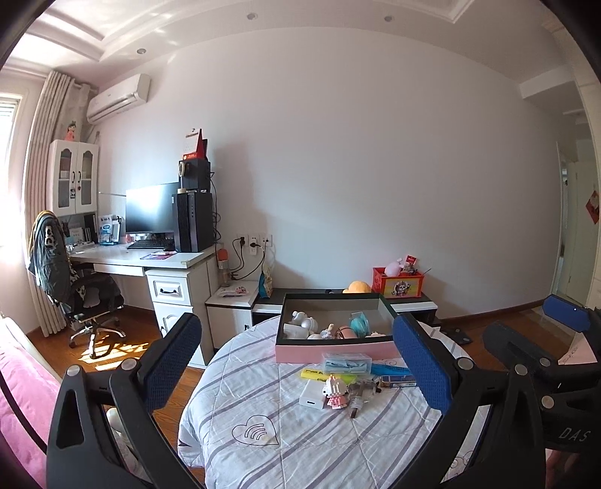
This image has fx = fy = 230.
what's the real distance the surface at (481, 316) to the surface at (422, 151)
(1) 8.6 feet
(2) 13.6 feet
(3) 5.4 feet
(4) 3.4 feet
3
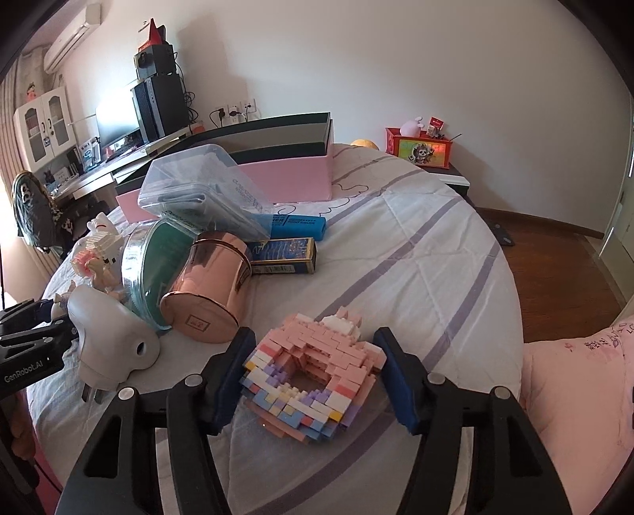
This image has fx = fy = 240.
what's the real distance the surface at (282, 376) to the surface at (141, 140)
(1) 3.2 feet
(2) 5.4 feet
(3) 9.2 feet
2
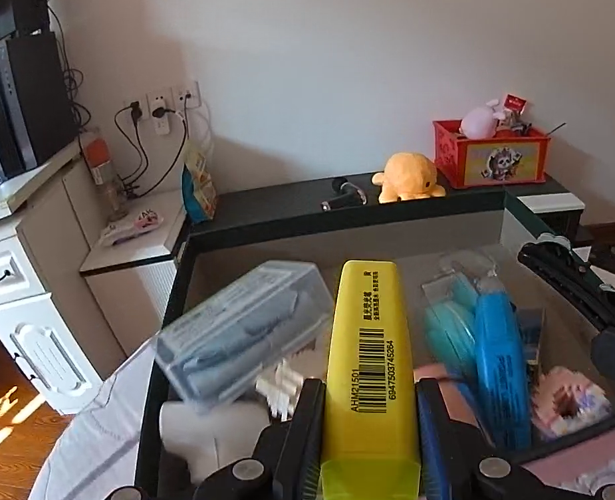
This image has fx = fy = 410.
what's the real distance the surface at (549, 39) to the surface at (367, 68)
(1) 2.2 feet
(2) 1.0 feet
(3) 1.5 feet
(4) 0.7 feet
1
